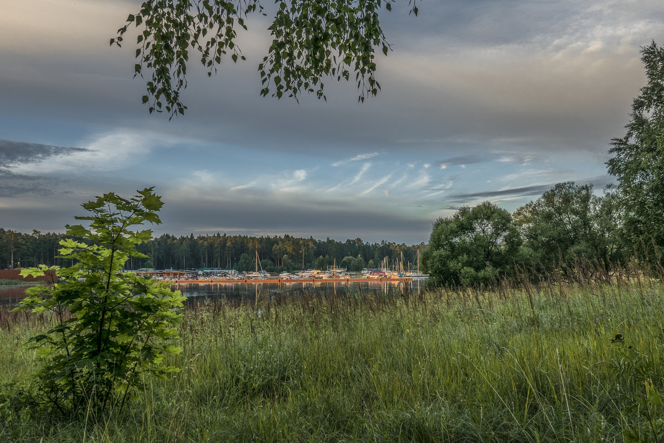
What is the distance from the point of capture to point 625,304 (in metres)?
5.12

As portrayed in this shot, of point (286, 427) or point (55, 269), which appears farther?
point (55, 269)

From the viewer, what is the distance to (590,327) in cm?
437

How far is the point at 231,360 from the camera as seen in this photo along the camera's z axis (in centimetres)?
480

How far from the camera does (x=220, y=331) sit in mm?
5859

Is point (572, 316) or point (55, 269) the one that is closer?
point (55, 269)

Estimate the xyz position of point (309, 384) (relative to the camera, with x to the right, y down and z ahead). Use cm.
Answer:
(-24, 169, 382)

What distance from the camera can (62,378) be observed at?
3.02 metres

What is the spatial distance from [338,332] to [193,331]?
245 centimetres

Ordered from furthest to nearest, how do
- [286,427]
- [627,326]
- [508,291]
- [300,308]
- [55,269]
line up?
[300,308], [508,291], [627,326], [55,269], [286,427]

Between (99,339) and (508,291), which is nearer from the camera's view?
(99,339)

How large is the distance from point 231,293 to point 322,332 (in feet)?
125

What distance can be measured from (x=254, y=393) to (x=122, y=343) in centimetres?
148

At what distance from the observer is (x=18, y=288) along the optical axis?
190 feet

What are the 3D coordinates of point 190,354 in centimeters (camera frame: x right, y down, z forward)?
(-202, 190, 525)

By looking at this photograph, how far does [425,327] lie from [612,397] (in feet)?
9.32

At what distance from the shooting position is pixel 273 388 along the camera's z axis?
397 cm

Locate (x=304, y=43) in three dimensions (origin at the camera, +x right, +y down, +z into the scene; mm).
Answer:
(-388, -2549, 5277)

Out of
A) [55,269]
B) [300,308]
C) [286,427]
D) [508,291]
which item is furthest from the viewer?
[300,308]

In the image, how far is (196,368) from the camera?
4.36 meters

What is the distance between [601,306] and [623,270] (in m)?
0.97

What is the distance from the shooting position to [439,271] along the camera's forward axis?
2917 centimetres

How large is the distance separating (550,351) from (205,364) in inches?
155
